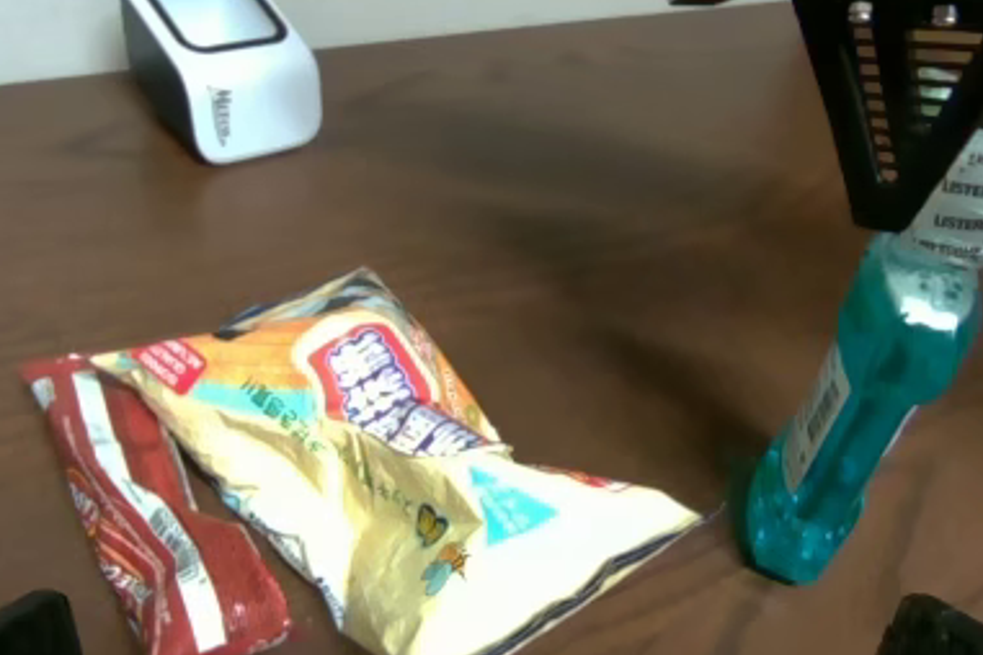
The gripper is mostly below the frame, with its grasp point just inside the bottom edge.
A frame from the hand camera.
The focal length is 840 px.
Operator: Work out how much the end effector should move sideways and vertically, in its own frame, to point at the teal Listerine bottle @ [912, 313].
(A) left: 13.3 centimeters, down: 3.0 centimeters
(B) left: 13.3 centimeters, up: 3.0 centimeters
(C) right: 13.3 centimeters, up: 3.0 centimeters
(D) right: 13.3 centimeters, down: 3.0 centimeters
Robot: (D) right: 13.3 centimeters, down: 3.0 centimeters
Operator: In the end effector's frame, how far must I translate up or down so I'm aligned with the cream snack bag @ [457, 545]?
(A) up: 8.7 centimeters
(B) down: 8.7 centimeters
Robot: (B) down: 8.7 centimeters
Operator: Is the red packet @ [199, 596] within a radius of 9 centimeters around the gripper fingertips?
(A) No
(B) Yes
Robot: (A) No
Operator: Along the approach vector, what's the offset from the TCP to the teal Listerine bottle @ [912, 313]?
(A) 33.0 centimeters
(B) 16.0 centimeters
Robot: (B) 16.0 centimeters
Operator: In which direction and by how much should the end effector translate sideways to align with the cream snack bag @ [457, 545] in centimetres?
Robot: left: 0.4 centimeters
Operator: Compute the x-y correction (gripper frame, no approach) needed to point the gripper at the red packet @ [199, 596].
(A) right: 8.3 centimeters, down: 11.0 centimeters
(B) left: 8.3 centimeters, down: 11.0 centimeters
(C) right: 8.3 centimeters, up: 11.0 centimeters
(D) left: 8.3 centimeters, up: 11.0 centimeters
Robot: (B) left: 8.3 centimeters, down: 11.0 centimeters
